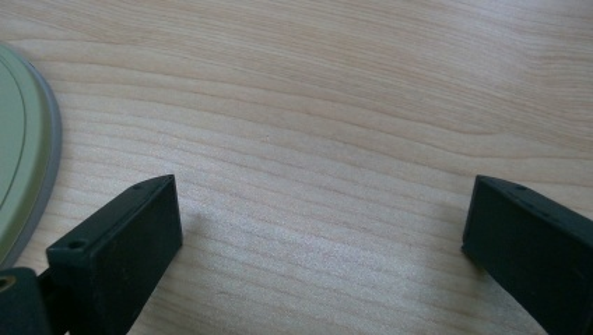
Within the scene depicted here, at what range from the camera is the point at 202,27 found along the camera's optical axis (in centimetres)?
13.9

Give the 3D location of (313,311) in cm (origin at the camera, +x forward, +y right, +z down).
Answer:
(8.7, 0.5, 4.1)

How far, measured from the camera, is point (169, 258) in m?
0.08

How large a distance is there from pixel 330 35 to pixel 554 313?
0.400 feet

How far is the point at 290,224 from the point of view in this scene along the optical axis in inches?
3.85

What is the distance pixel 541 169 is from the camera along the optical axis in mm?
106

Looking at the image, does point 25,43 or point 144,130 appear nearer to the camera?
point 144,130

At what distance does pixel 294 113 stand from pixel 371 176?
0.123 feet

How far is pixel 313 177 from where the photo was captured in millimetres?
105

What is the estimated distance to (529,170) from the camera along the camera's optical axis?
0.10m

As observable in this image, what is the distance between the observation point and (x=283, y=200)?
0.10m

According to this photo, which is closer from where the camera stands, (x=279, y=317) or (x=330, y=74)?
(x=279, y=317)

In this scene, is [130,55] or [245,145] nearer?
[245,145]

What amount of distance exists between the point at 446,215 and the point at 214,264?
0.07m

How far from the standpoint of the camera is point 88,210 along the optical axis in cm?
10.1

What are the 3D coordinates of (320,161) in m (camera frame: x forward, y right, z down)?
(0.108, 0.009, -0.002)

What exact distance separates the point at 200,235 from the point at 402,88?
0.09 metres

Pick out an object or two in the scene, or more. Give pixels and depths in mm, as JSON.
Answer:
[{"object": "flat plate", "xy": [24, 161], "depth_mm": 100}]
